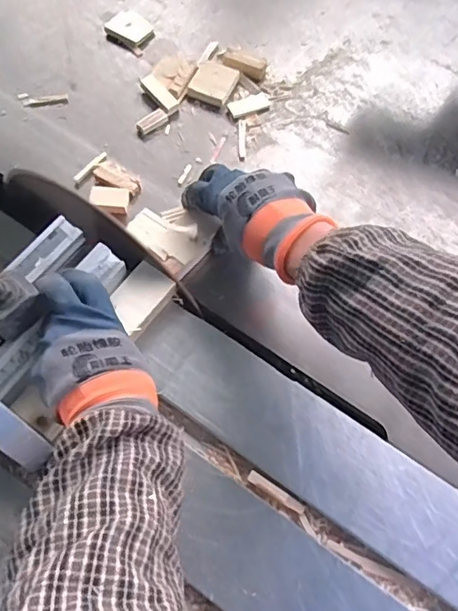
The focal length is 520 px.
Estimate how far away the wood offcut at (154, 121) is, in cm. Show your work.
Opposite edges: (137, 133), (168, 114)
Real size ≈ 4.2 cm
Apparent size = √((168 - 137)² + (133 - 114)²) = 36 px
Distance = focal length × real size / apparent size = 520 × 4.2 / 36 = 60.7 cm
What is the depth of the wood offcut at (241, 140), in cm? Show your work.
Opposite edges: (241, 119), (241, 161)
Real size ≈ 4.9 cm
Apparent size = 161 - 119 = 42 px
Distance = focal length × real size / apparent size = 520 × 4.9 / 42 = 60.7 cm
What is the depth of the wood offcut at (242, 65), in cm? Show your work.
Opposite edges: (223, 52), (265, 75)
Real size ≈ 6.0 cm
Apparent size = √((265 - 223)² + (75 - 52)²) = 48 px
Distance = focal length × real size / apparent size = 520 × 6.0 / 48 = 65.0 cm
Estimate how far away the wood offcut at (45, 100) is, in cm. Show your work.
Opposite edges: (22, 103), (68, 98)
Real size ≈ 5.5 cm
Apparent size = √((68 - 22)² + (103 - 98)²) = 46 px
Distance = focal length × real size / apparent size = 520 × 5.5 / 46 = 62.2 cm
